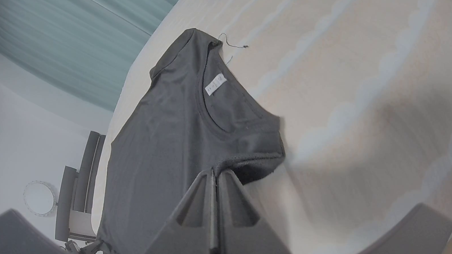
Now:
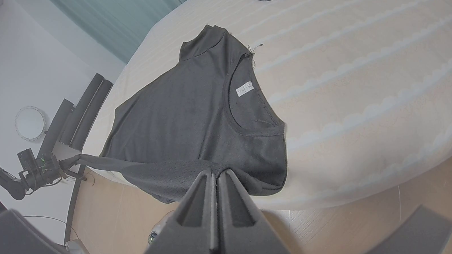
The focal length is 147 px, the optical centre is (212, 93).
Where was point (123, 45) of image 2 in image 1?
[107, 95]
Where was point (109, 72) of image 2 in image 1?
[102, 126]
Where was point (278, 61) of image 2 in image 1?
[285, 64]
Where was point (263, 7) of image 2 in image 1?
[230, 1]
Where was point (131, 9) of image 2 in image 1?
[104, 57]
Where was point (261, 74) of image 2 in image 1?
[265, 98]
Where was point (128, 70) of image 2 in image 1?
[113, 123]
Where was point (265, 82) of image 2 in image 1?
[278, 110]
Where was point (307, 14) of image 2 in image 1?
out of view
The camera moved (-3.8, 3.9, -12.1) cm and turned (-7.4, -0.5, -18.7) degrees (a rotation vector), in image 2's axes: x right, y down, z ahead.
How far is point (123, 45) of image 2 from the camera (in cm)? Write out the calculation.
Same point in image 1: (107, 95)
Lens distortion: too large to triangulate
Estimated depth ≈ 211.3 cm
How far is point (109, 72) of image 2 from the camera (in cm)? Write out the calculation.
Same point in image 1: (102, 126)
Lens distortion: too large to triangulate
Estimated depth ≈ 220.5 cm
